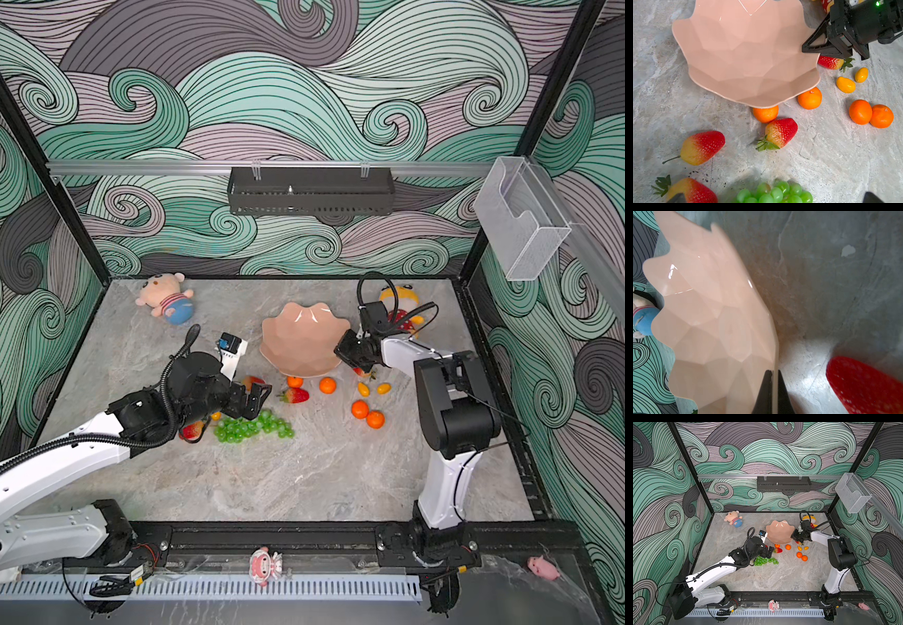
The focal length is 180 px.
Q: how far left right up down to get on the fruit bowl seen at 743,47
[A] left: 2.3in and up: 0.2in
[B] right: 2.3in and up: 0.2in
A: A
